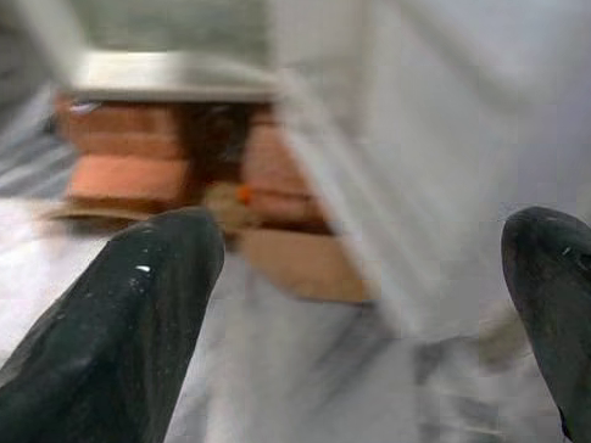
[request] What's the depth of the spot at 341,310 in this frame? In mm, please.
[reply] Roughly 900 millimeters.
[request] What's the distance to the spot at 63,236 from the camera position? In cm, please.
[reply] Roughly 94.8 centimeters.
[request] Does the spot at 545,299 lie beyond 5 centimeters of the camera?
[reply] Yes.
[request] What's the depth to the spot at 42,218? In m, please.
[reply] Roughly 0.968 meters.
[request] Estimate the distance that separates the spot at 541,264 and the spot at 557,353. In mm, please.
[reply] Roughly 15 millimeters.
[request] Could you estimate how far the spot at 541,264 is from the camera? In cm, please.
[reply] Roughly 8.4 centimeters.
